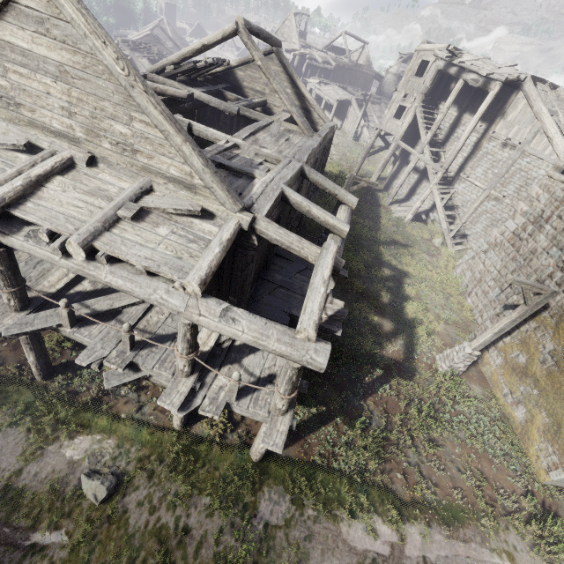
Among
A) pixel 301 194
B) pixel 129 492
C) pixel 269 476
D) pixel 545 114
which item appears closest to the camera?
pixel 129 492

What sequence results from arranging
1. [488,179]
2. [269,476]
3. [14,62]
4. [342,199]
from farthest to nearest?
[488,179] > [342,199] > [269,476] > [14,62]

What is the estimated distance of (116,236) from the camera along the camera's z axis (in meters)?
5.59

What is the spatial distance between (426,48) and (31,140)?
24.0 meters

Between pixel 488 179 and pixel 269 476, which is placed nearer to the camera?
pixel 269 476

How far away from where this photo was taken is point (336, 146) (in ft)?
104

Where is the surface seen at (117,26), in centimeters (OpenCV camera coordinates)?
(-3087, -4792, 5297)

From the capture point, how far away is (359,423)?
942cm

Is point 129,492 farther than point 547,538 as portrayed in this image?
No

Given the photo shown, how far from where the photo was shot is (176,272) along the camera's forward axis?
542 cm

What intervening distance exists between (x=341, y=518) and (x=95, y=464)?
21.5ft

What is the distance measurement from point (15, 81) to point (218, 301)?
6.65 m

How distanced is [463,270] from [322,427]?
13.1 meters

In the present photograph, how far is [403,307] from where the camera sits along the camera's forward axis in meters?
15.0

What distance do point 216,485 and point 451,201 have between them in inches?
903

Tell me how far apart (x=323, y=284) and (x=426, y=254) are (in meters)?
16.8

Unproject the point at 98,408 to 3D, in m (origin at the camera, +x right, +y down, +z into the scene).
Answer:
(-5.37, 3.69, 8.23)

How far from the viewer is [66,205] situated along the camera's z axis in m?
5.77

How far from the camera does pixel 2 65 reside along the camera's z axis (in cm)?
604

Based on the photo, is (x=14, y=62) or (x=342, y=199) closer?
(x=14, y=62)

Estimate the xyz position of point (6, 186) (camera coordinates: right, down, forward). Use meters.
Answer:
(-5.36, -1.86, 5.49)

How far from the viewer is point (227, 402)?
21.9 ft

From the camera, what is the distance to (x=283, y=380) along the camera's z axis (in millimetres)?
5949
